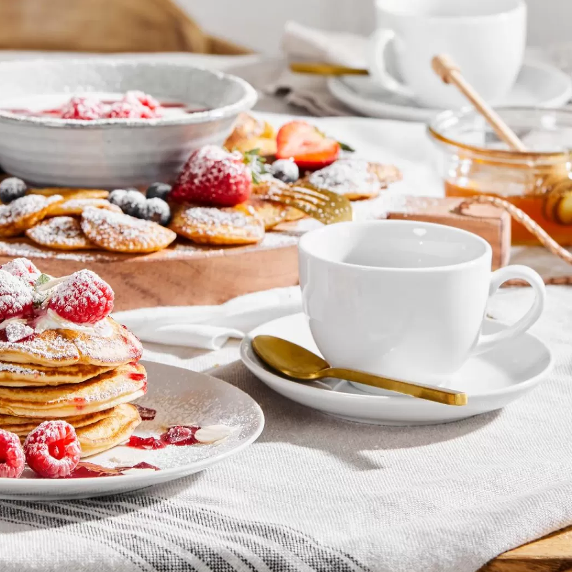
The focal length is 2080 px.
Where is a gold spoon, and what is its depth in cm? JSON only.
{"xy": [319, 370], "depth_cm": 104.2}
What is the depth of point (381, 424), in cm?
102.9
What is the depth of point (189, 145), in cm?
129.6
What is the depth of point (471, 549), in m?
0.920
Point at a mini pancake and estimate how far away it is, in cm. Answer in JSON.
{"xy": [46, 348], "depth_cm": 95.8}
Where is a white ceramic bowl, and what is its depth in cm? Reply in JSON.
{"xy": [96, 138], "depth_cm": 126.6}
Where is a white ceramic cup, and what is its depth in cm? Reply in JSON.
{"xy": [404, 296], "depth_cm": 101.0}
